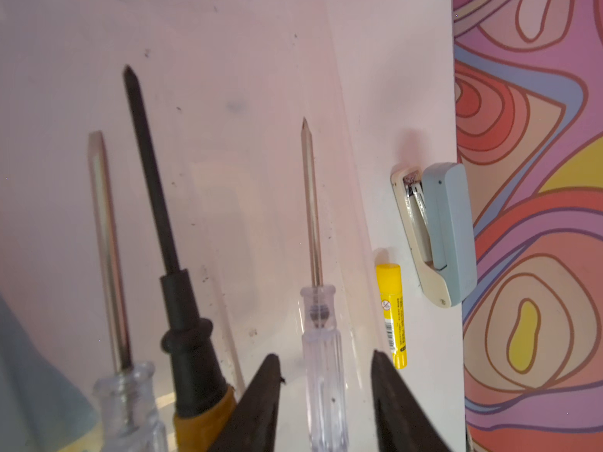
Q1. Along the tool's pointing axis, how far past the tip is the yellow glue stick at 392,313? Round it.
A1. Roughly 13 cm ahead of the tips.

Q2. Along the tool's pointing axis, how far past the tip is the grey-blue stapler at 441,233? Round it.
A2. Roughly 17 cm ahead of the tips.

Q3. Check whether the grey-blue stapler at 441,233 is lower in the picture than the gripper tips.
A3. No.

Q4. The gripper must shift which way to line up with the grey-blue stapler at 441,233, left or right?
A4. Right, I think.

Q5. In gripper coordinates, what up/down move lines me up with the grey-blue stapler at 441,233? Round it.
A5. Move 4 cm down.

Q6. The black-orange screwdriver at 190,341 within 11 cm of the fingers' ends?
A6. yes

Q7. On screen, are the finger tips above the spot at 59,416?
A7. Yes.

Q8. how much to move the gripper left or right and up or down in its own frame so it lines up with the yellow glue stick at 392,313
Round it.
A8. Shift 7 cm right and 11 cm down.

